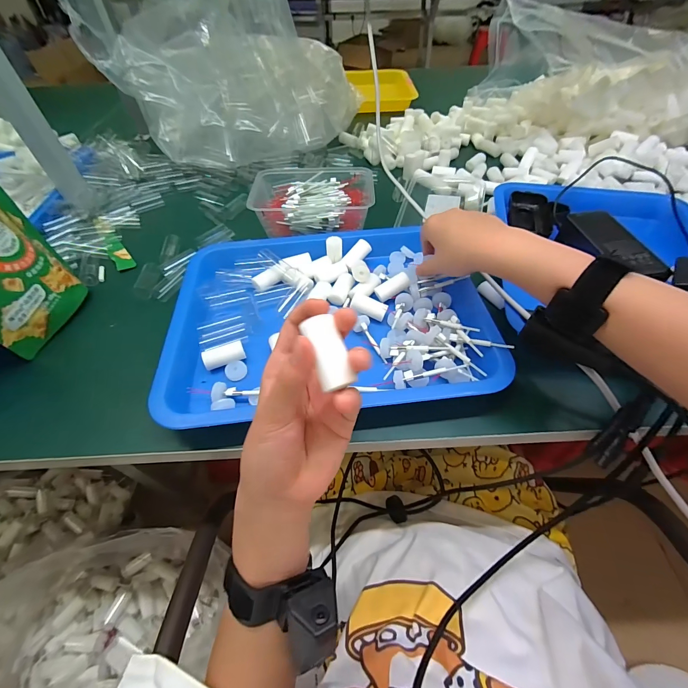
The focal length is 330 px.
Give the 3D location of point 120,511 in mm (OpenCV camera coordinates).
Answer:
(-465, 348, 691)

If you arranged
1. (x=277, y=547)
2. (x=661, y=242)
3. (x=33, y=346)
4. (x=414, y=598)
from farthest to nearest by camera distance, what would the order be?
1. (x=661, y=242)
2. (x=33, y=346)
3. (x=414, y=598)
4. (x=277, y=547)

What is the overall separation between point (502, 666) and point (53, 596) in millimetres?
684

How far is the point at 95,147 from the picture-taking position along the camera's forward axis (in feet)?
2.070

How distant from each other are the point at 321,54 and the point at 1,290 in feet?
2.010

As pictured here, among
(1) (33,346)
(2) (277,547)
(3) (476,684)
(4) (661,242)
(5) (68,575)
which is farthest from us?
(5) (68,575)

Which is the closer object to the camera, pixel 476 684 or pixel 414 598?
pixel 476 684

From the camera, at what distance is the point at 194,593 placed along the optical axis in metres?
0.334

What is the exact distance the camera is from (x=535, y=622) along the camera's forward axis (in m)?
0.317

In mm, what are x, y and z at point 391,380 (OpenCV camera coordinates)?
(45, 34, 313)

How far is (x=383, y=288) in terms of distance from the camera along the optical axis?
0.395 metres

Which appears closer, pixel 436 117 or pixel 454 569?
pixel 454 569

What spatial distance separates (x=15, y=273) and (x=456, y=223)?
0.446 metres

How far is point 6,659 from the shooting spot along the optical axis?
0.538m

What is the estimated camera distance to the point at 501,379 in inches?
11.71

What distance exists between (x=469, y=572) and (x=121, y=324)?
0.474m

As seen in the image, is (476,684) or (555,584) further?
(555,584)

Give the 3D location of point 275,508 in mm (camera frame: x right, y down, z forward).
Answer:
(-44, 106, 214)

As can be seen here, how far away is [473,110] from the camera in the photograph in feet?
2.332

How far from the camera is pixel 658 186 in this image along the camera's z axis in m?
0.522

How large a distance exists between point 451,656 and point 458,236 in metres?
0.353

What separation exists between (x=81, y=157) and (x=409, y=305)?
0.667 metres

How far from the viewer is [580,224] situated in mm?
407
